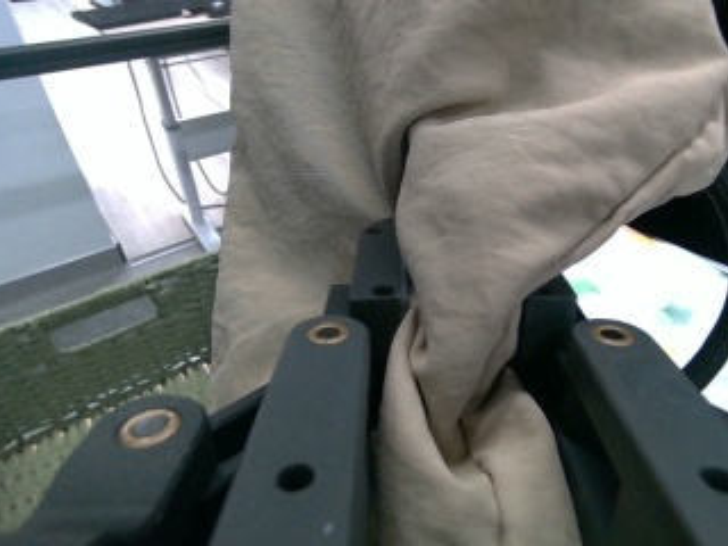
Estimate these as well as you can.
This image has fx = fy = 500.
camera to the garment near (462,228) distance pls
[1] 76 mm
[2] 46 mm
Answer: 1
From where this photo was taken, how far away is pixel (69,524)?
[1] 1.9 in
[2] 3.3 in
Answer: 1
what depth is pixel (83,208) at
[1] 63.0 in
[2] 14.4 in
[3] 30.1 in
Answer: 1
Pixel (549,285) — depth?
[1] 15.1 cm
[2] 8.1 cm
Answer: 2
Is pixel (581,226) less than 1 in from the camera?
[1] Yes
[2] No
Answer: 2
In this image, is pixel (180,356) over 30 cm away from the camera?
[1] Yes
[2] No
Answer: 1
